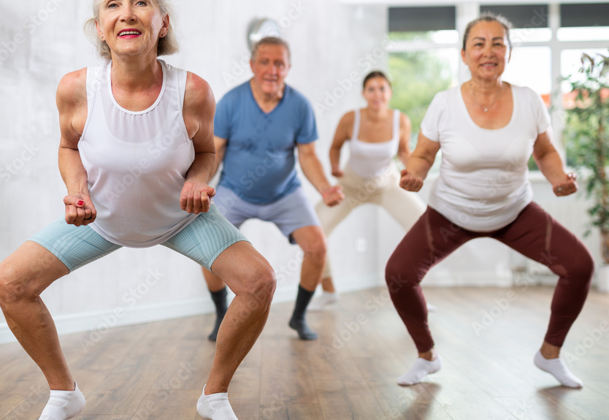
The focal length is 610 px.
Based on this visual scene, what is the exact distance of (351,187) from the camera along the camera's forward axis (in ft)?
13.0

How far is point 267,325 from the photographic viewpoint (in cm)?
364

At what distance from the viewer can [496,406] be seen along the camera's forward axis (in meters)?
2.12

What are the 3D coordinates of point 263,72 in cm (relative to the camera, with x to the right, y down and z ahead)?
(-20, -67, 296)

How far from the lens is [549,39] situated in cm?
562

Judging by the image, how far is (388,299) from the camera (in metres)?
4.68

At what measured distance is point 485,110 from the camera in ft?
7.63

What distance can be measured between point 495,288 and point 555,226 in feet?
9.96

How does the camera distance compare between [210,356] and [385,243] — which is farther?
[385,243]

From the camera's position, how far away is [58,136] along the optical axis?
11.1 ft

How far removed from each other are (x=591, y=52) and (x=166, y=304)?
4.59m

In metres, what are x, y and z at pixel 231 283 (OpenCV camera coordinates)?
(-0.21, 0.21, 1.73)

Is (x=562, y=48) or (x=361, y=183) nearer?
(x=361, y=183)

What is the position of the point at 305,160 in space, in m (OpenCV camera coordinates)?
(0.01, -0.25, 3.08)

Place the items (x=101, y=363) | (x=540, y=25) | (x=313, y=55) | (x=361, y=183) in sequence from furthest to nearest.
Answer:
(x=540, y=25), (x=313, y=55), (x=361, y=183), (x=101, y=363)

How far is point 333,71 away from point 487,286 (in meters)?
2.27

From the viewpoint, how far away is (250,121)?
9.77 feet

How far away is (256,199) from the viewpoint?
303cm

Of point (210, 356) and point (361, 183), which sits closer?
point (210, 356)

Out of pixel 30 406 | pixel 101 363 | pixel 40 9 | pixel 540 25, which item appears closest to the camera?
pixel 30 406

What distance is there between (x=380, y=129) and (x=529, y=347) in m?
1.67

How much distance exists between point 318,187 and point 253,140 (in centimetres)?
39

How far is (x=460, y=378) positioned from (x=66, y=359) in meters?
1.73
